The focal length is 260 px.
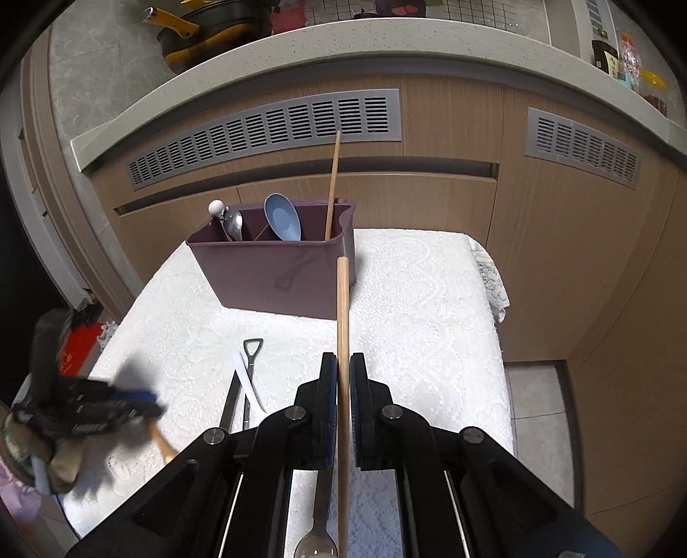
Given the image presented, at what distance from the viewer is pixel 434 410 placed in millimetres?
206

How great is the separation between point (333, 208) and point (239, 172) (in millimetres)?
246

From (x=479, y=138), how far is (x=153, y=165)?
23.64 inches

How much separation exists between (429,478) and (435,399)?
0.183 m

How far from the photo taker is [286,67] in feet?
0.848

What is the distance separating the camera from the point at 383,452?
0.219 feet

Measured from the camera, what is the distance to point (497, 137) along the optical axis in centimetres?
28.5

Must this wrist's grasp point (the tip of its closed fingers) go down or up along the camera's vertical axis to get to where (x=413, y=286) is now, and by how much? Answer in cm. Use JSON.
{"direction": "up", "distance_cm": 4.3}

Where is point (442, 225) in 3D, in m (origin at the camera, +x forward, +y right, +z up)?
(0.406, 0.167, 0.109)

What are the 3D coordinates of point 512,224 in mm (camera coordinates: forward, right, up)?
(371, 288, 113)

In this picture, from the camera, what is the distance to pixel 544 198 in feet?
1.056

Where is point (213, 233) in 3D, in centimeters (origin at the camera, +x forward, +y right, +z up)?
(30.5, -16.4, 7.3)

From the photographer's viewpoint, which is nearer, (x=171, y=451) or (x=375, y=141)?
(x=171, y=451)

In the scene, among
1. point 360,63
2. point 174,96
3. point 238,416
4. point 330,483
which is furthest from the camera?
point 174,96

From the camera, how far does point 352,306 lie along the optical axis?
12.19 inches

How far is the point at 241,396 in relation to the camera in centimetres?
23.5

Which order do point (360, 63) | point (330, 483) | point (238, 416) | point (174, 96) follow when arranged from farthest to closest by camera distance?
point (174, 96) > point (360, 63) > point (238, 416) > point (330, 483)

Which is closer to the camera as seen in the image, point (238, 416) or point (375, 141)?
point (238, 416)

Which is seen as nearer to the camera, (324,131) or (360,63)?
(360,63)

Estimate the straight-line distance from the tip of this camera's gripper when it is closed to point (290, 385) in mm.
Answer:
136

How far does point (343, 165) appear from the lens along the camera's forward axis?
1.243ft

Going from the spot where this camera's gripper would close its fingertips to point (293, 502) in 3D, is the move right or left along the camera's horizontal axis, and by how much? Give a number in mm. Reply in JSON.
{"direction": "left", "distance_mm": 40}

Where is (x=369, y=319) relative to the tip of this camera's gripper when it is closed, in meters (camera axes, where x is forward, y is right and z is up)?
(0.162, 0.029, 0.005)

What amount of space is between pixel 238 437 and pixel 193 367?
0.242 meters

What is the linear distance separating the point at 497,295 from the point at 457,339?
0.206 m

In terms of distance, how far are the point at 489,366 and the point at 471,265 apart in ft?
0.529

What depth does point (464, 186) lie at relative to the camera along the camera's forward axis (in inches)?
13.84
